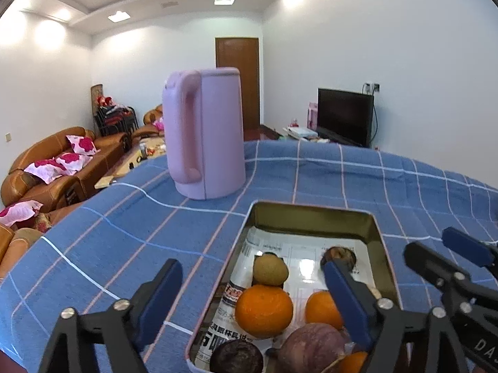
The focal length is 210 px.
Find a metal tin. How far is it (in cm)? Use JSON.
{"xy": [313, 211], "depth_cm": 24.3}
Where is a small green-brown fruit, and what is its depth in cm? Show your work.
Position in the image: (269, 270)
Endpoints: (252, 268), (288, 270)
Size in the image = sqrt((288 - 252)^2 + (270 - 268)^2) = 36 px
Actual size ≈ 3.0 cm
Distance from the camera = focal length * actual size / size in the image = 210 * 3.0 / 36 = 17.5 cm
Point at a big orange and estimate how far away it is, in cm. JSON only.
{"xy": [264, 311], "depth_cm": 14.0}
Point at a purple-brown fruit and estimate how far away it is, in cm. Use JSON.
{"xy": [312, 350], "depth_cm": 9.9}
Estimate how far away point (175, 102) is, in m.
0.22
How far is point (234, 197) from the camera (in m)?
0.35
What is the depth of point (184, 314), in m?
0.17
